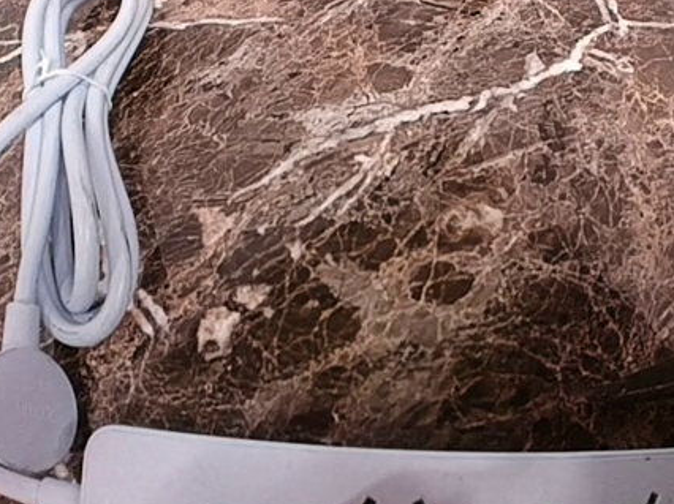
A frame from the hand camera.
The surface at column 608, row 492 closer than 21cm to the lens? Yes
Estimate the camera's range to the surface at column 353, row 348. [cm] About 15.7cm
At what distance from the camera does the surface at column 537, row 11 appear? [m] About 0.213m
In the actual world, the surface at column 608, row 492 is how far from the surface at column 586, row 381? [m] About 0.047m
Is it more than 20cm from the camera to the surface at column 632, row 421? No
